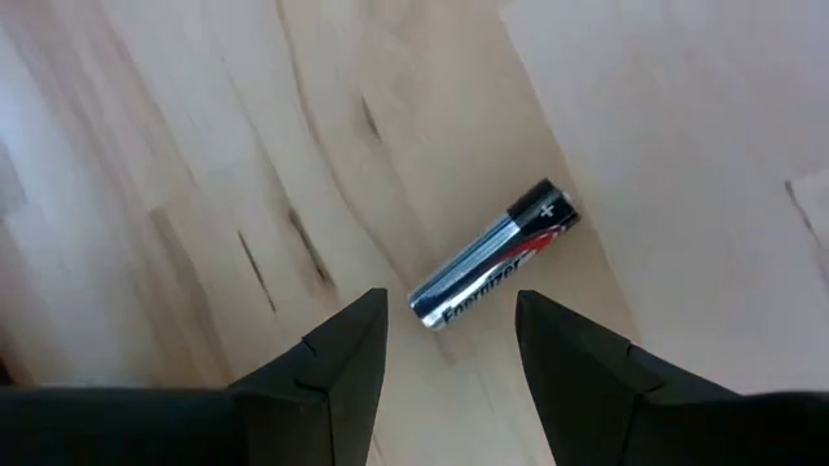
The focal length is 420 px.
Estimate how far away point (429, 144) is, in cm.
12.1
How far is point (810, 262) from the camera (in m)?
0.102
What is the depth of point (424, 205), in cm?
12.3
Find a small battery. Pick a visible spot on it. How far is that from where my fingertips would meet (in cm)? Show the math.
Where the fingertips would meet: pixel (457, 310), depth ≈ 11.0 cm
Small battery: pixel (542, 215), depth ≈ 10.6 cm
Forward = object depth - fingertip depth = 10.6 - 11.0 = -0.4 cm
Right of the fingertips ≈ 2.1 cm
Down from the fingertips ≈ -2.5 cm
Distance = √(forward² + right² + down²) = √((-0.4)² + 2.1² + (-2.5)²) = 3.3 cm
